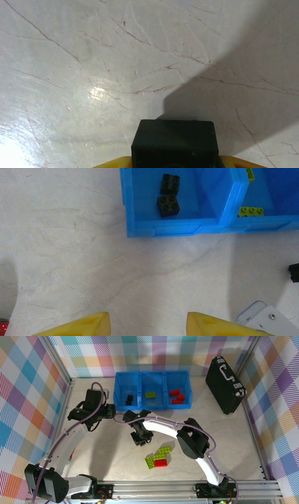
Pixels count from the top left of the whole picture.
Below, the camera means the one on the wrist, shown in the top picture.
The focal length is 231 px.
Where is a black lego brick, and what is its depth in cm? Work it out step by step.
Pixel: (175, 160)
Opposite edges: (132, 163), (217, 166)
Size in pixels = √((217 - 132)² + (166 - 163)²) = 85 px
Real size ≈ 3.1 cm
Depth = focal length × real size / size in pixels = 231 × 3.1 / 85 = 8.4 cm
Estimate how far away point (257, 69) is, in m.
0.094
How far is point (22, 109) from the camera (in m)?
0.108
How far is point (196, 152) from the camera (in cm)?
8.2
